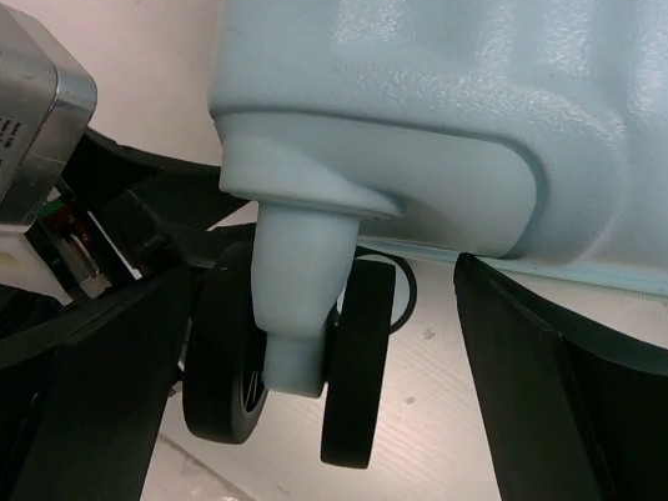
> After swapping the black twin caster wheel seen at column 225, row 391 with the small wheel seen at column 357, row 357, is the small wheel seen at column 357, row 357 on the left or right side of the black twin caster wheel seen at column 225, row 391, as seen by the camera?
left
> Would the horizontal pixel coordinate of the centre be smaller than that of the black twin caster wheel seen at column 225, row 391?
no
